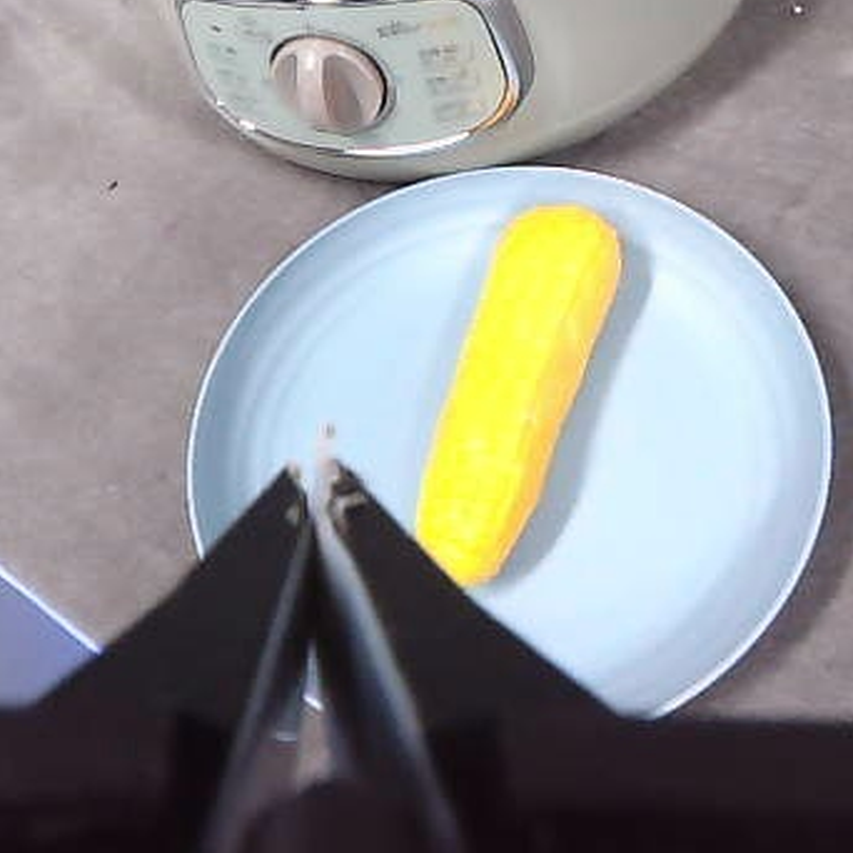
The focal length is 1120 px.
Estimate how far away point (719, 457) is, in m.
0.344
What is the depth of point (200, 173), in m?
0.486
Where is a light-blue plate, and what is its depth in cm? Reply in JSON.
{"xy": [664, 547], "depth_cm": 33.4}
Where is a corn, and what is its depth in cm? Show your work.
Position in the image: (554, 265)
Endpoints: (456, 374), (567, 411)
Size in pixels = sqrt((567 - 456)^2 + (411 - 374)^2) = 117 px
Real size ≈ 3.6 cm
Depth = focal length * real size / size in pixels = 1120 * 3.6 / 117 = 34.5 cm
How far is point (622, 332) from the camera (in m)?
0.378
